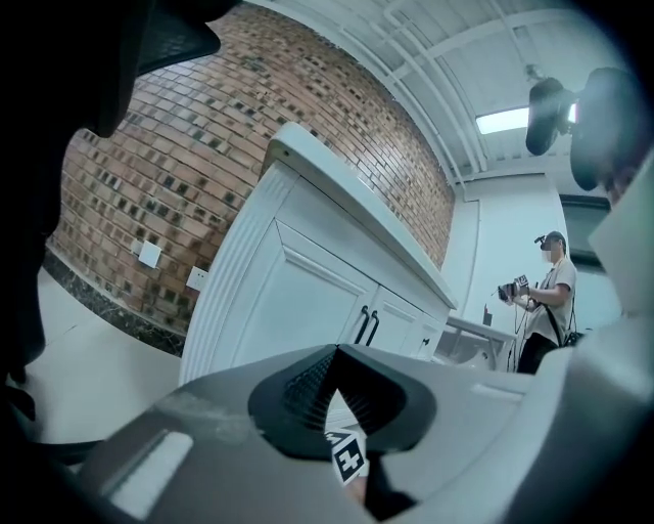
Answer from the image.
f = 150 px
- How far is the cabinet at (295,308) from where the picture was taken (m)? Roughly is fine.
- Roughly 0.28 m.
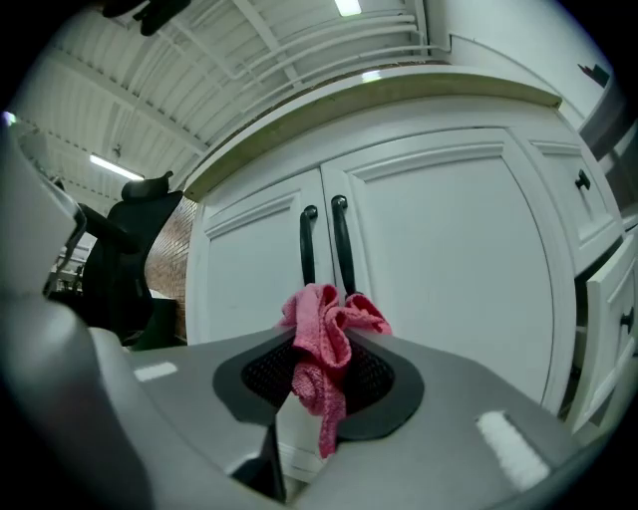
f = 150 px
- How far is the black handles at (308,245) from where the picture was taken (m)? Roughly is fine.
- Roughly 0.15 m.
